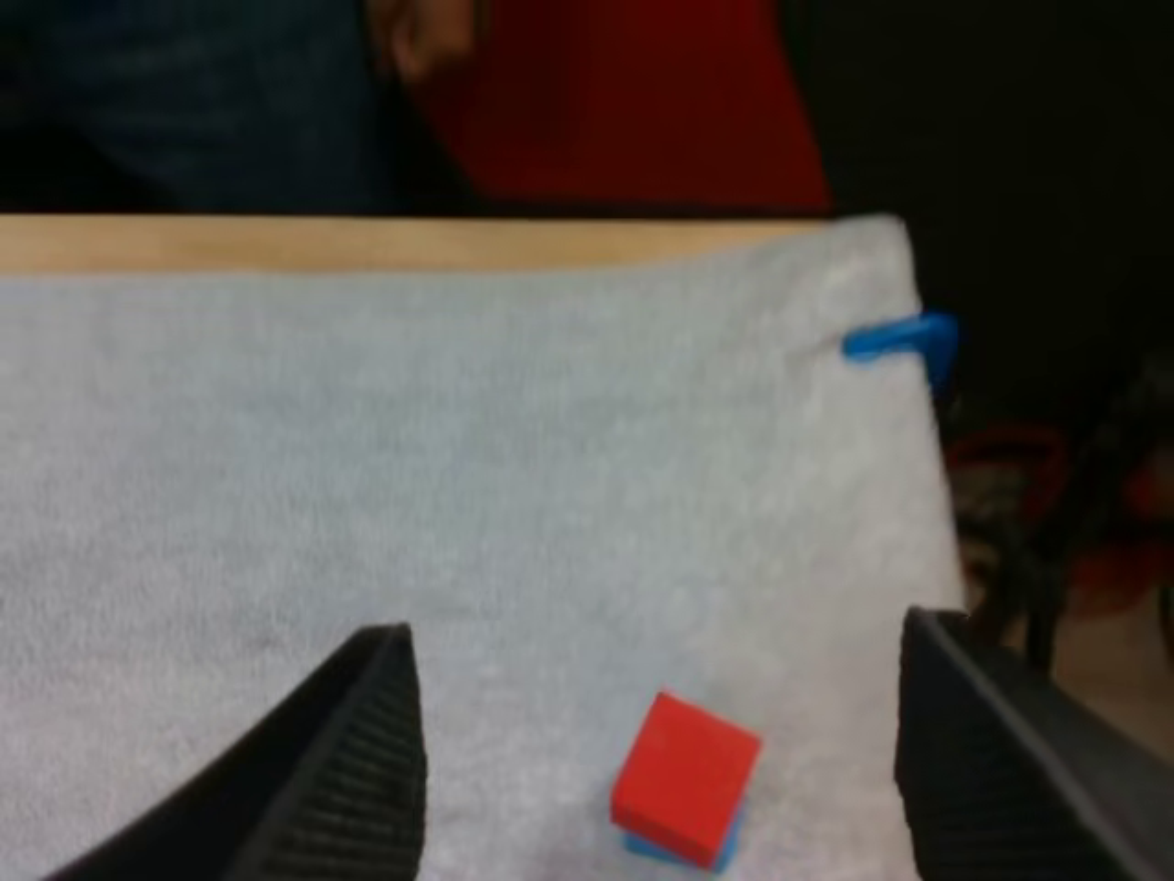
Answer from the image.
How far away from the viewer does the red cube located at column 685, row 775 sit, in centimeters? approx. 37.1 centimeters
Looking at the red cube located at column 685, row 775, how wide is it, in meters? approx. 0.039 meters
